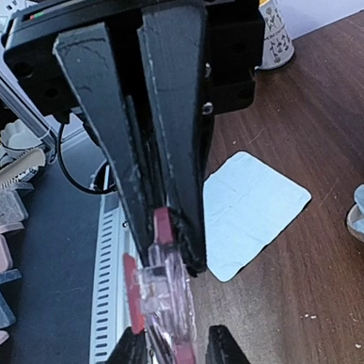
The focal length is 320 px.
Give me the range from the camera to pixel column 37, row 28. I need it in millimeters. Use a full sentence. Pixel column 37, row 28 sits 92 mm from the camera.
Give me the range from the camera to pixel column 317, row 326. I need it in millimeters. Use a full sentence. Pixel column 317, row 326 sits 250 mm from the camera.
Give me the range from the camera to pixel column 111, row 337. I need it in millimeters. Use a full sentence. Pixel column 111, row 337 sits 339 mm from the camera.
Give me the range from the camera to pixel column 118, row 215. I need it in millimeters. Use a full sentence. Pixel column 118, row 215 sits 464 mm from the camera.
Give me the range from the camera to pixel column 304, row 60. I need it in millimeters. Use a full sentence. Pixel column 304, row 60 sits 488 mm from the camera.
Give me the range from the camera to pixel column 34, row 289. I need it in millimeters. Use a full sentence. Pixel column 34, row 289 sits 449 mm from the camera.
